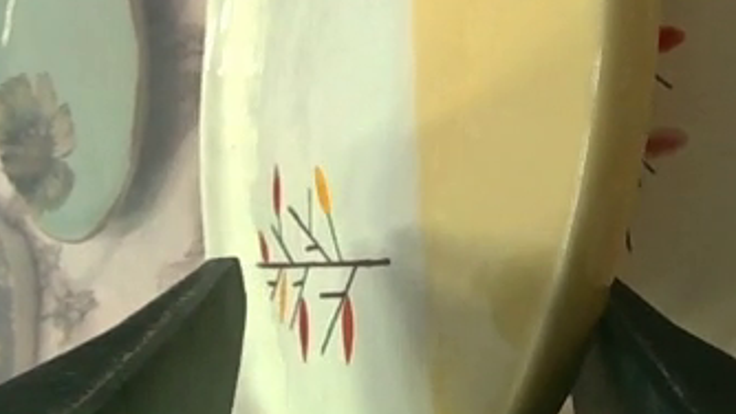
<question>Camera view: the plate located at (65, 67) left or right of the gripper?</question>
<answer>Should be left.</answer>
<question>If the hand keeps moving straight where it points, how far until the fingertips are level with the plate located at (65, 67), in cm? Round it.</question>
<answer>Around 27 cm forward.</answer>
